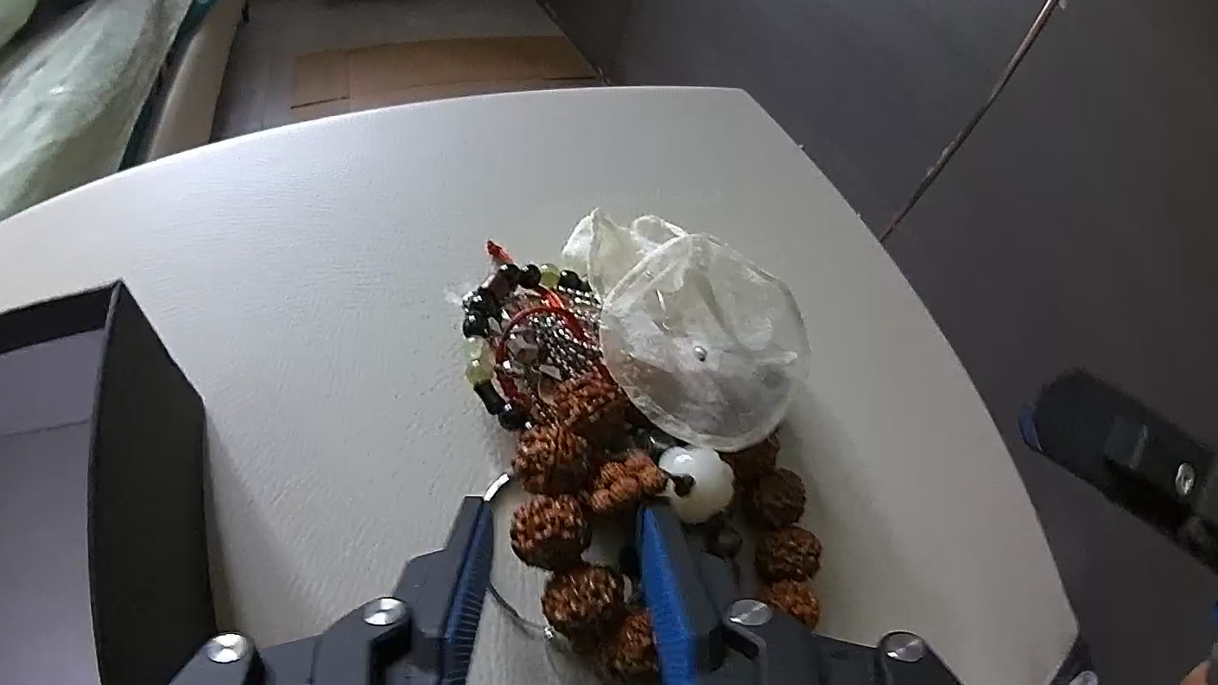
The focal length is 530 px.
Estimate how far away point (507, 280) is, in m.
0.16
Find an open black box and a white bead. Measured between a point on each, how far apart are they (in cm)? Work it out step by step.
Open black box: at (153, 428), depth ≈ 9.6 cm
White bead: at (704, 478), depth ≈ 12.1 cm
Offset across the image ≈ 12.8 cm
Depth offset = 12.1 - 9.6 = 2.5 cm
Straight-line distance = √(offset across the image² + depth offset²) = √(12.8² + 2.5²) = 13.0 cm
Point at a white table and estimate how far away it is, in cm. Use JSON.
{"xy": [317, 309], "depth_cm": 15.9}
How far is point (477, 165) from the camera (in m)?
0.20
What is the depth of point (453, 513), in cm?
13.6
